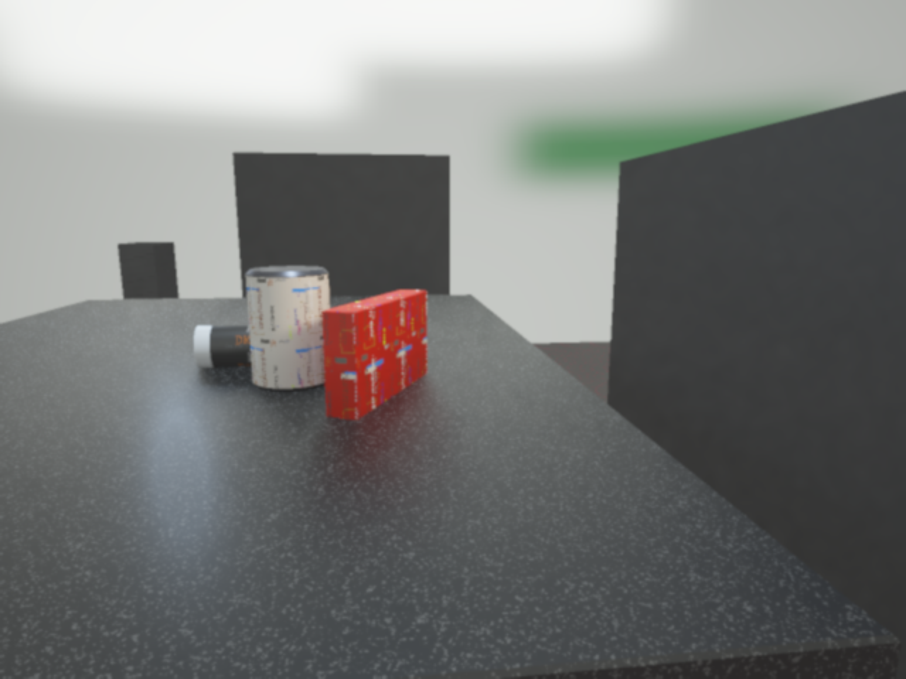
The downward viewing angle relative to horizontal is 11 degrees.
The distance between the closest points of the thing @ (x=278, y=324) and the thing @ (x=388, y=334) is 2 inches.
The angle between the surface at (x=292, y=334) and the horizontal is 90 degrees.
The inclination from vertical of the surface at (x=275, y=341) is 0 degrees.
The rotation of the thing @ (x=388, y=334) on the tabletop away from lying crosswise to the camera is 72 degrees.
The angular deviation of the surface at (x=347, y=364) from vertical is 0 degrees.
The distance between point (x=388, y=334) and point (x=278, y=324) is 4 inches.
